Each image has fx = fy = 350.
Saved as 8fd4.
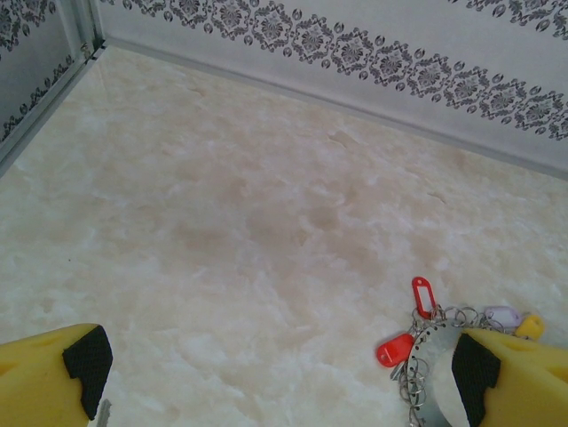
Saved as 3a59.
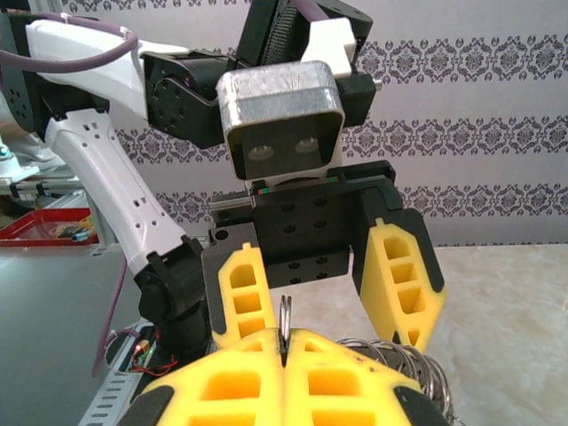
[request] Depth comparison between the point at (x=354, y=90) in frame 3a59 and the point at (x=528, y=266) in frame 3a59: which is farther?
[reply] The point at (x=528, y=266) in frame 3a59.
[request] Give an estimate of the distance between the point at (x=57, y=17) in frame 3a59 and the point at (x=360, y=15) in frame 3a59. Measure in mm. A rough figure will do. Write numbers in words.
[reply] Three hundred six millimetres.
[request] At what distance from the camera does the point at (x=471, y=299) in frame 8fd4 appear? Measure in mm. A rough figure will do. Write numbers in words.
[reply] Four hundred five millimetres.
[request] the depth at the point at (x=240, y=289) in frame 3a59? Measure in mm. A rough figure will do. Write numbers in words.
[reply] One hundred forty-five millimetres.
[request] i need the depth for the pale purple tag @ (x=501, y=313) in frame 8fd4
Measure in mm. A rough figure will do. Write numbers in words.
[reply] Four hundred one millimetres.
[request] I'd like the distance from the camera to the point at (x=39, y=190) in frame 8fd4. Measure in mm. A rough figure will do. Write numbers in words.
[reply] Three hundred sixty-five millimetres.
